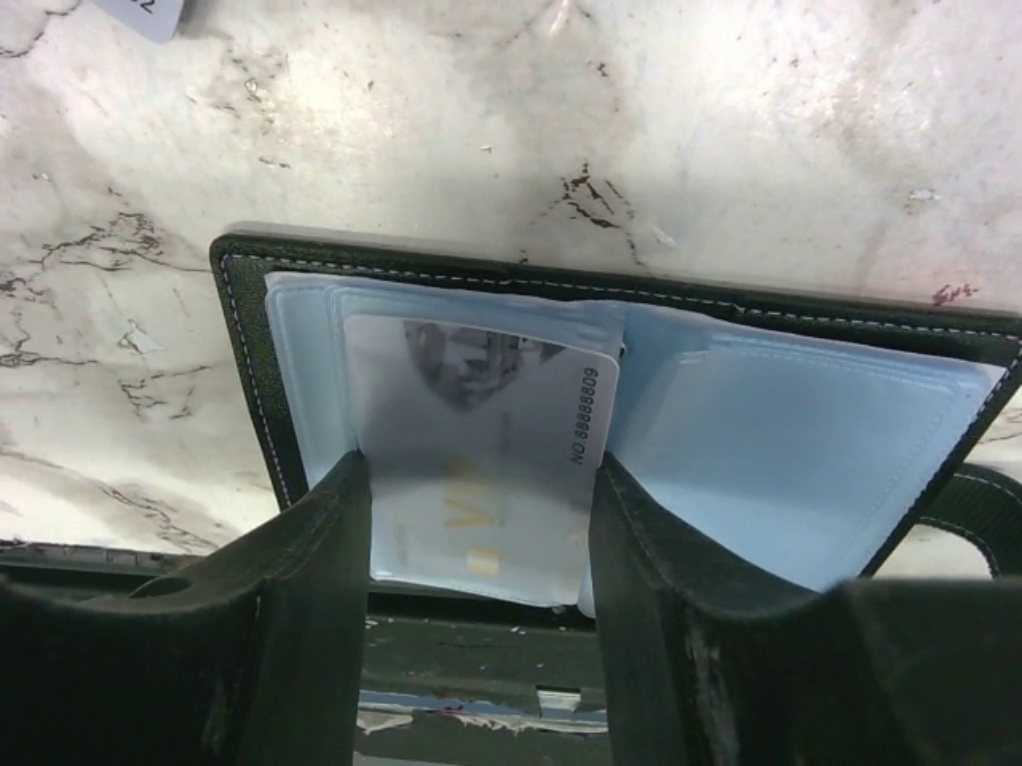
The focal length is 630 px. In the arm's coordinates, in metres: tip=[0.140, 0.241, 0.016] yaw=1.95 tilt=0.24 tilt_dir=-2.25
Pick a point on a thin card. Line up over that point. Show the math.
Thin card: at (481, 423)
Going straight down, the gripper lands at: (489, 469)
Offset right in the image ≈ 0.001 m
Offset up in the image ≈ 0.020 m
Image right, in the arm's axes = (cos(yaw), sin(yaw)) = (cos(1.95), sin(1.95)) = (-0.370, 0.929)
Image up, in the arm's axes = (-sin(yaw), cos(yaw)) = (-0.929, -0.370)
Move = offset right · image right + offset up · image up = 0.001 · (-0.370, 0.929) + 0.020 · (-0.929, -0.370) = (-0.019, -0.006) m
Goal = tip + move = (0.140, 0.241) + (-0.019, -0.006) = (0.121, 0.235) m
Distance to move = √((-0.019)² + (-0.006)²) = 0.01992 m
Lined up before the move (within 0.02 m)? 0.01992 < 0.02, so yes
